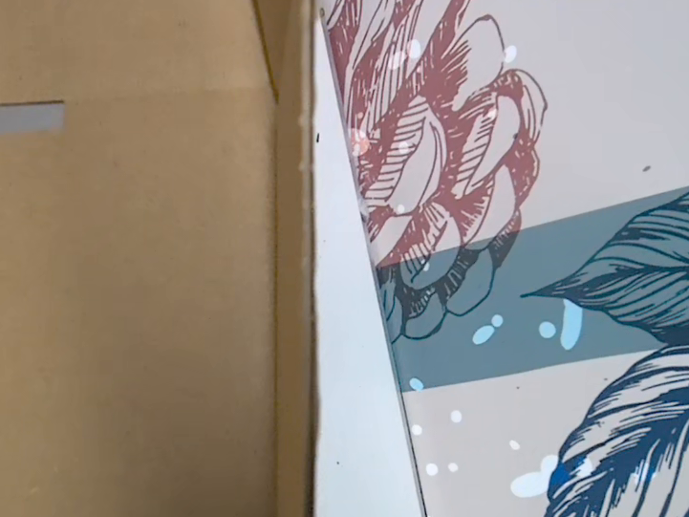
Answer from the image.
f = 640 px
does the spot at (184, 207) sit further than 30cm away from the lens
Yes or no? No
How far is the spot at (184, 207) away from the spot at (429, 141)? About 33.9cm
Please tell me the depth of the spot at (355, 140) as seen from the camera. About 48.0cm
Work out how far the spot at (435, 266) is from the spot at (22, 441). About 36.2cm
